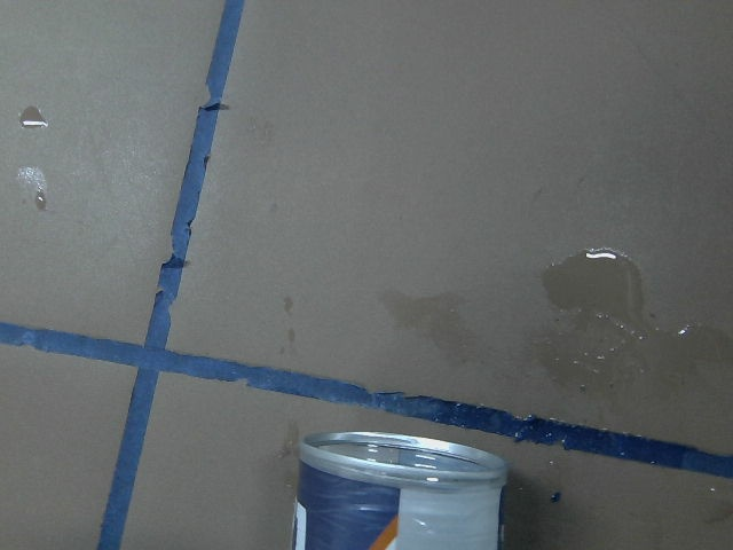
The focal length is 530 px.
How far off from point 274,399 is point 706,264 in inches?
8.04

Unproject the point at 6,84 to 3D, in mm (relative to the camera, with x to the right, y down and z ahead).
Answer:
(-188, -101, 276)

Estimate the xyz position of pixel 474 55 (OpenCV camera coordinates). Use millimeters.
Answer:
(53, -110, 264)

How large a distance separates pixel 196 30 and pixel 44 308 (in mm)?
158

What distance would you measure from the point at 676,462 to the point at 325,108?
22.6 cm

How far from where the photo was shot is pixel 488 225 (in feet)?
0.816

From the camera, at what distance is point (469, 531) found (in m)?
0.170

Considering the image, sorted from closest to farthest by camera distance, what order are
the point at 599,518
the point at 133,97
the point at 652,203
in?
the point at 599,518
the point at 652,203
the point at 133,97

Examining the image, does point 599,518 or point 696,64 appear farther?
point 696,64

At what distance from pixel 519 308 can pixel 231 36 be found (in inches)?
7.78

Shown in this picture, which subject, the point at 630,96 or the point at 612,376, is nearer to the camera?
the point at 612,376

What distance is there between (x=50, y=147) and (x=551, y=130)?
0.248 m

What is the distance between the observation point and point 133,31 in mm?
276

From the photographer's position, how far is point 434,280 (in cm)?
24.6

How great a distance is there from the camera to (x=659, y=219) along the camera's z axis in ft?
0.803

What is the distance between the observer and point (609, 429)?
0.230 meters

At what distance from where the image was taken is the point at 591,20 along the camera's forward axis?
26.3cm

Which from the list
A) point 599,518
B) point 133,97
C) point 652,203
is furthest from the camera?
point 133,97

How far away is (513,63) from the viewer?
262mm

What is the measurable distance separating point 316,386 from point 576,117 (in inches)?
6.96

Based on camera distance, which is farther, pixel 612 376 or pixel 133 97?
pixel 133 97

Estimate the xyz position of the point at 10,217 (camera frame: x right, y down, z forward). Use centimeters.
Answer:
(-17.6, -3.0, 26.3)

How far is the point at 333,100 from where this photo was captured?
0.865ft
